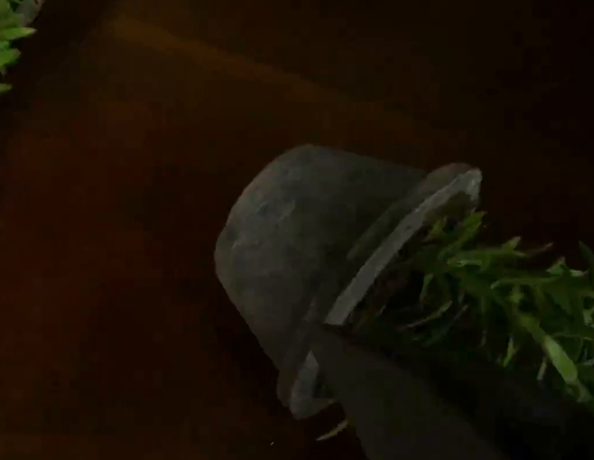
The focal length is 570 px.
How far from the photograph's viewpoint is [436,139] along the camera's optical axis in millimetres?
341

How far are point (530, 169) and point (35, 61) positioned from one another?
29.2cm

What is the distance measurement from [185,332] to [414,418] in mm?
142

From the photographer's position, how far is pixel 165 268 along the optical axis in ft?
0.752

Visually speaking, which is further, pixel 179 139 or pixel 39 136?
pixel 179 139

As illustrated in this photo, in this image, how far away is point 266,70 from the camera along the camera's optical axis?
31.7cm

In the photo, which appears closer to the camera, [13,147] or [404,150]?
[13,147]

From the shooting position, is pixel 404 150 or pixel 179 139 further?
pixel 404 150

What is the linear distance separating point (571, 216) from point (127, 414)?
28.6 cm

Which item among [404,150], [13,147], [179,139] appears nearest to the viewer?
[13,147]

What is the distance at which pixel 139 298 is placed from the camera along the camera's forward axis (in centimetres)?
21.8

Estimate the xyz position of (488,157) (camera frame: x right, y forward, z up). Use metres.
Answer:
(0.113, 0.355, 0.042)

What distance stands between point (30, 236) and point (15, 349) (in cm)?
4.7

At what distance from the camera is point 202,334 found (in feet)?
0.731

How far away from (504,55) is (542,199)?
3.77 inches

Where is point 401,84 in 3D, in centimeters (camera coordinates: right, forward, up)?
(5.9, 32.3, 7.9)

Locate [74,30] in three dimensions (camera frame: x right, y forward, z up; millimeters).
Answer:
(-112, 274, 106)

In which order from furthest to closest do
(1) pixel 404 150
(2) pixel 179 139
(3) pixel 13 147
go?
(1) pixel 404 150, (2) pixel 179 139, (3) pixel 13 147

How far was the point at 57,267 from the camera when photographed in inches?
8.17

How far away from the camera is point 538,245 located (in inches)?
13.14

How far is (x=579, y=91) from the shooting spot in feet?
1.057

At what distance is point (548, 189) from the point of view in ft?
1.201

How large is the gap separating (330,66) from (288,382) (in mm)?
191
